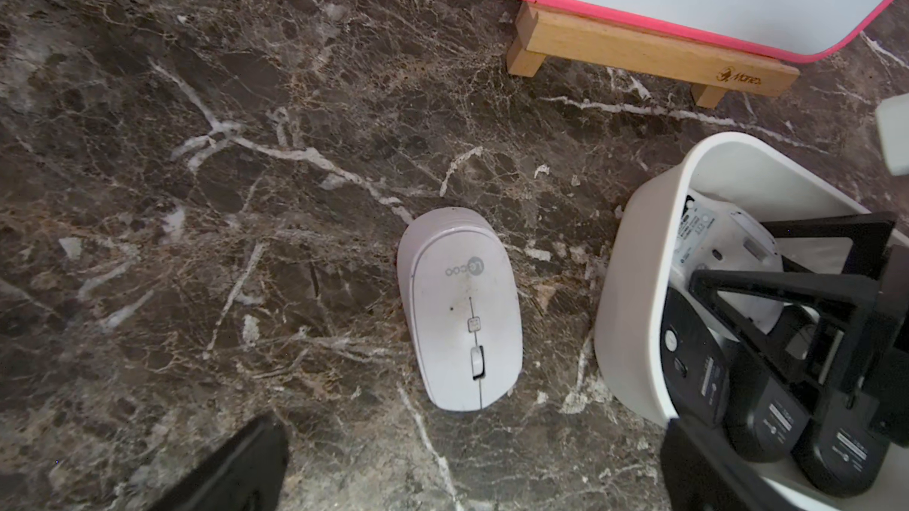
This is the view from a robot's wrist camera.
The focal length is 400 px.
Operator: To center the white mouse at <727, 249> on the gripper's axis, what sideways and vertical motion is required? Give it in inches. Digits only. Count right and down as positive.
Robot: [+6.2, +1.7]
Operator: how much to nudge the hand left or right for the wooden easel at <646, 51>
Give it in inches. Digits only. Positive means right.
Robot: +3.8
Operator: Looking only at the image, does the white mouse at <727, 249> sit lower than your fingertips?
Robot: no
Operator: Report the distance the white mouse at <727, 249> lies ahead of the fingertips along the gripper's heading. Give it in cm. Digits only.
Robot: 14.9
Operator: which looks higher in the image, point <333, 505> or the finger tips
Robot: the finger tips
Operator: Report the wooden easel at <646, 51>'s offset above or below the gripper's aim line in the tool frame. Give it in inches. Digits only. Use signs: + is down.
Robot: -2.4
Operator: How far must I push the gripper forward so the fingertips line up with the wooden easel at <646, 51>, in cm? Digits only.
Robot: 17.9
